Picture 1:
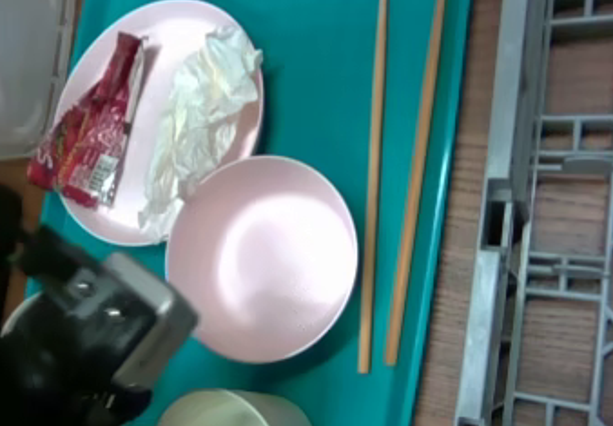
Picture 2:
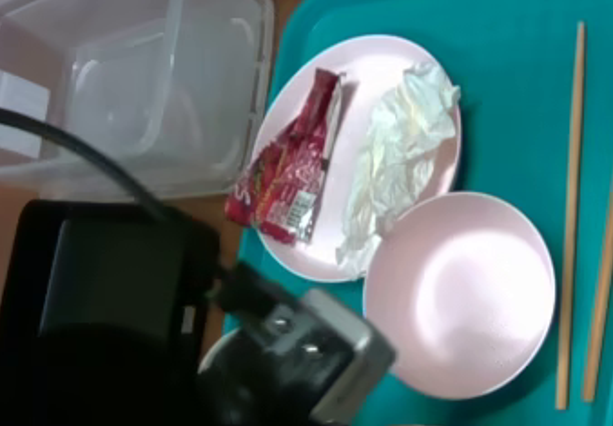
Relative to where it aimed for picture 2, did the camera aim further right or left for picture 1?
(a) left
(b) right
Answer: (b) right
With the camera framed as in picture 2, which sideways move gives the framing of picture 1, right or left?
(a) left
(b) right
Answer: (b) right
